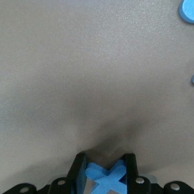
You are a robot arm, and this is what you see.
What depth would a depth sensor at the camera report for the blue x-shaped letter at (x=108, y=180)? Tell me briefly. Answer: Roughly 0.149 metres.
Please compute the straight-line distance between the blue x-shaped letter at (x=108, y=180) and the surface at (x=155, y=124). Tell me briefly. Answer: About 0.054 metres, straight-line.
Estimate the real-world distance between the surface at (x=23, y=167) and the surface at (x=95, y=14). Tell me briefly. Answer: Looks like 0.123 metres.
